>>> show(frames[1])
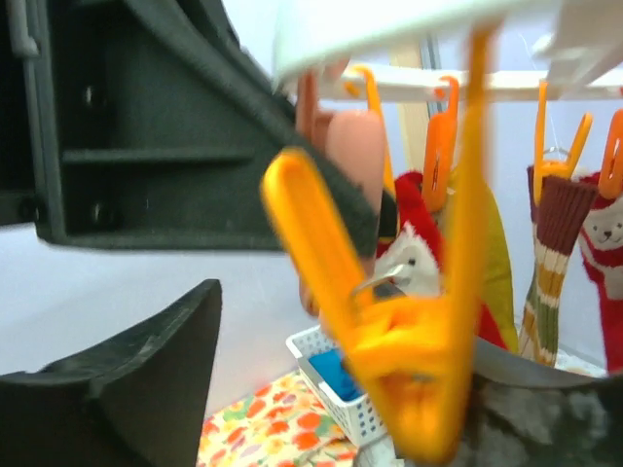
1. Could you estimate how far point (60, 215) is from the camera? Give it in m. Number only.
0.110
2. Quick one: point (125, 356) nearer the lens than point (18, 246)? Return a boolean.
true
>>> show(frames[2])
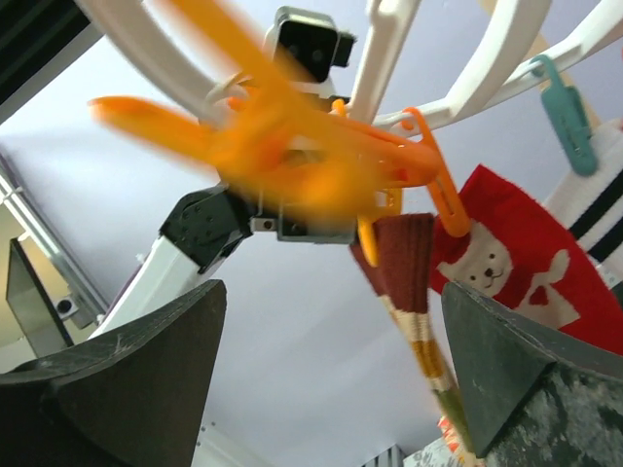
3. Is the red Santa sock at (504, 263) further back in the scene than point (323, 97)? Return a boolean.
false
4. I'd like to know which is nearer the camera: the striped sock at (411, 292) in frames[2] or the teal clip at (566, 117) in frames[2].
striped sock
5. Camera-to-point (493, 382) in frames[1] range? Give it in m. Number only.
0.062
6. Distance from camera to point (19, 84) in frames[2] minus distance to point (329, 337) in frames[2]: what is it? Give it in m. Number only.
1.466
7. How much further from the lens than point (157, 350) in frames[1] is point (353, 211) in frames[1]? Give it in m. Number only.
0.027
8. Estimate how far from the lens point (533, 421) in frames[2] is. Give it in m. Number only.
0.079
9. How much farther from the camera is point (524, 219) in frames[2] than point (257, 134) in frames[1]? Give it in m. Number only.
0.111
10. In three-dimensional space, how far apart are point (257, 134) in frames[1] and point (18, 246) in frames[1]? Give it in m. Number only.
0.603
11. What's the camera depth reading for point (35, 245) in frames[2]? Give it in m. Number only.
0.814
